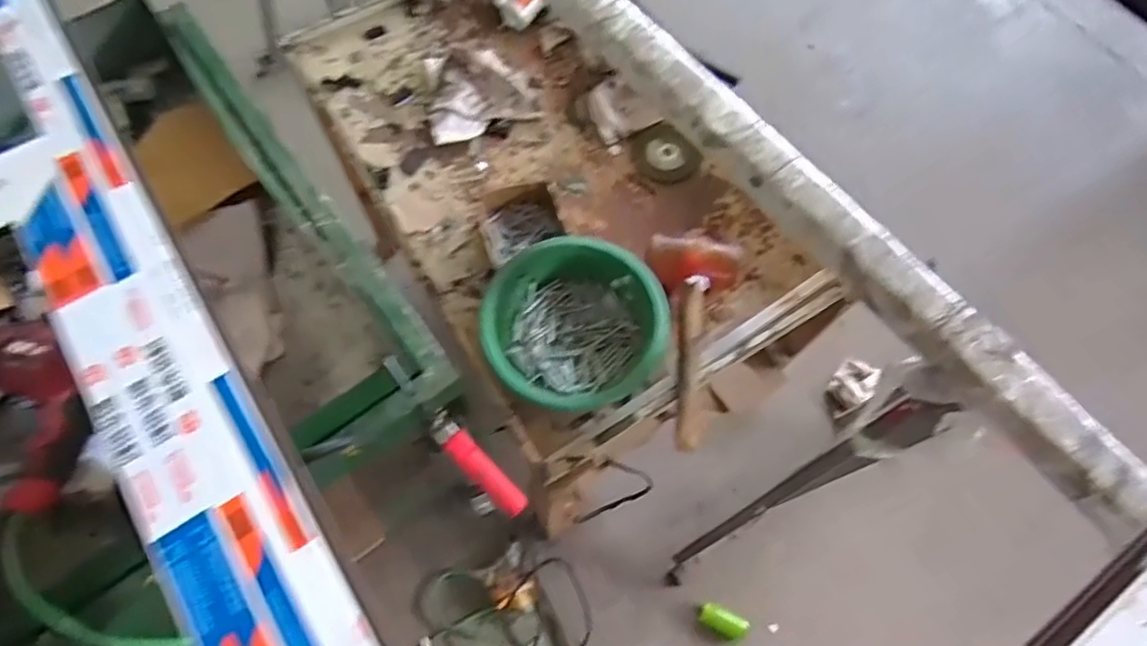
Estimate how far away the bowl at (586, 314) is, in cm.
81.5
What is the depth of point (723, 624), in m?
1.212
